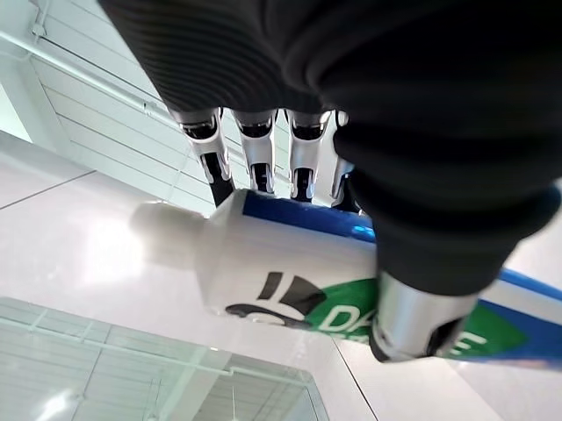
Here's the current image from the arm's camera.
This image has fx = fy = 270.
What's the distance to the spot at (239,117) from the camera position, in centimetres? 10.8
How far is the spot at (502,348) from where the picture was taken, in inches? 4.7
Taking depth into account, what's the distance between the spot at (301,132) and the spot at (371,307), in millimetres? 93
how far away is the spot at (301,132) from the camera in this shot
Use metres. 0.143
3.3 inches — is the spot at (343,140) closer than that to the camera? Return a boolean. true
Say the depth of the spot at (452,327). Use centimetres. 8.7
